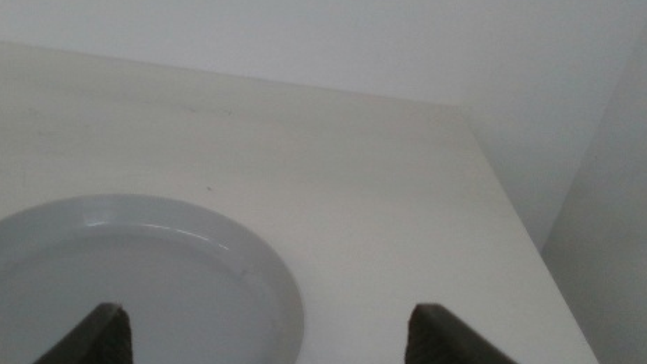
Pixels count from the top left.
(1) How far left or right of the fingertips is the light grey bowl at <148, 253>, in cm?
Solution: 6.2 cm left
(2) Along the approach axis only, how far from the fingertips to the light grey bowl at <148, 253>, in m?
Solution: 0.236 m
